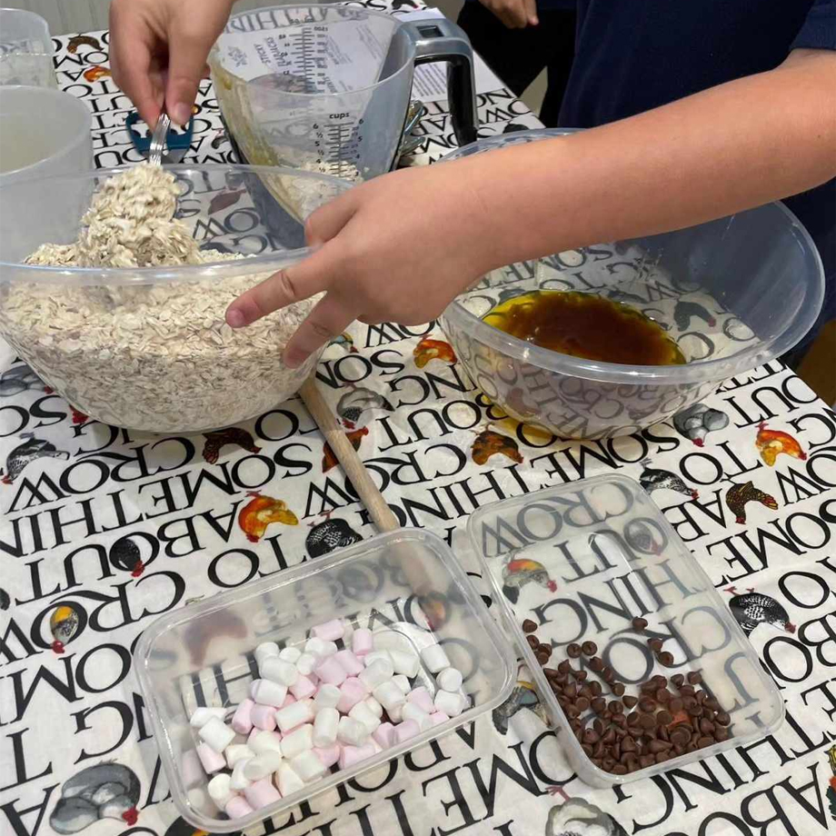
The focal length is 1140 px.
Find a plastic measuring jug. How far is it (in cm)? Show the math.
Position in the image: (333, 84)
Endpoints: (216, 90), (472, 79)
Apparent span = √((472 − 216)² + (90 − 79)²) = 256 px
Actual span ≈ 18.2 cm
Depth = focal length × actual span ÷ apparent span = 1140 × 18.2 ÷ 256 = 81.0 cm
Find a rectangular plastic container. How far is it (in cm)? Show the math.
Position in the image: (287, 616)
Endpoints: (145, 703), (478, 594)
Apparent span = √((478 − 145)² + (703 − 594)²) = 350 px
Actual span ≈ 18.7 cm
Depth = focal length × actual span ÷ apparent span = 1140 × 18.7 ÷ 350 = 60.9 cm
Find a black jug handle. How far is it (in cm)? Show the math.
Position in the image: (458, 69)
Endpoints: (430, 18), (475, 140)
Apparent span = √((475 − 430)² + (140 − 18)²) = 130 px
Actual span ≈ 9.3 cm
Depth = focal length × actual span ÷ apparent span = 1140 × 9.3 ÷ 130 = 81.6 cm
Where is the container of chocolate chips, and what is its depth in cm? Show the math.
Position in the image: (620, 631)
Endpoints: (519, 497), (712, 753)
Apparent span = √((712 − 519)² + (753 − 497)²) = 321 px
Actual span ≈ 17.5 cm
Depth = focal length × actual span ÷ apparent span = 1140 × 17.5 ÷ 321 = 62.1 cm
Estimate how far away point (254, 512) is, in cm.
65.7
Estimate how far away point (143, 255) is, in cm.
61.3
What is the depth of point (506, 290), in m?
0.761
